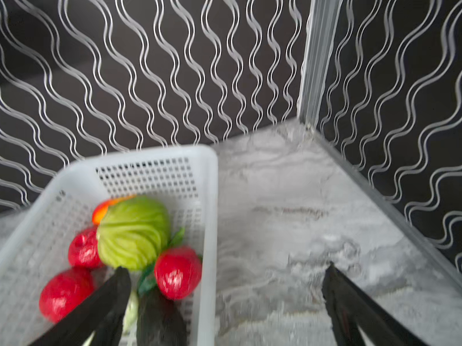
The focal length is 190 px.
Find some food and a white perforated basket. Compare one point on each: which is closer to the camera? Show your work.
Food: pixel (82, 250), depth ≈ 27.5 cm
White perforated basket: pixel (174, 173), depth ≈ 33.0 cm
Comparison: 27.5 < 33.0
Answer: food
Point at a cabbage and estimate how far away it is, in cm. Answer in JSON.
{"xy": [134, 227], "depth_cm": 25.3}
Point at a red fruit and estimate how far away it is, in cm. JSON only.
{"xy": [70, 286], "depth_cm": 23.9}
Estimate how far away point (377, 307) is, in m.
0.068
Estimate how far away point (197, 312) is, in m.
0.251
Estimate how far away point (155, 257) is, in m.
0.262
